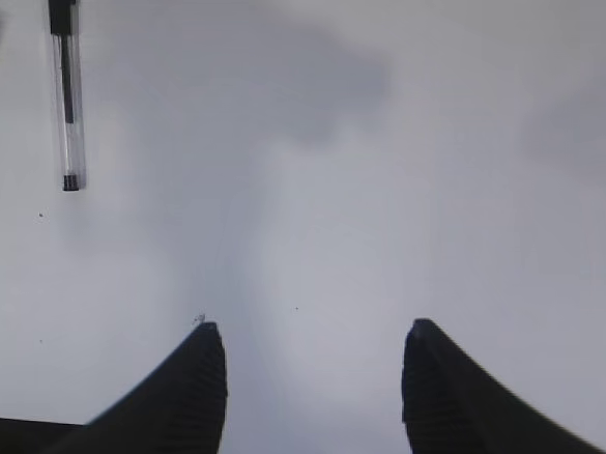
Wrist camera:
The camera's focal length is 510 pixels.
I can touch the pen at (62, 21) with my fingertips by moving 12.7 cm left, 6.1 cm up and 19.5 cm forward.
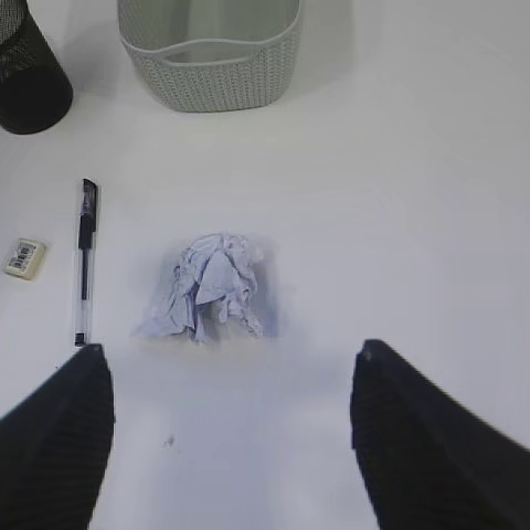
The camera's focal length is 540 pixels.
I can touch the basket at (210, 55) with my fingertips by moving 0.7 cm left, 3.2 cm up and 34.8 cm forward.
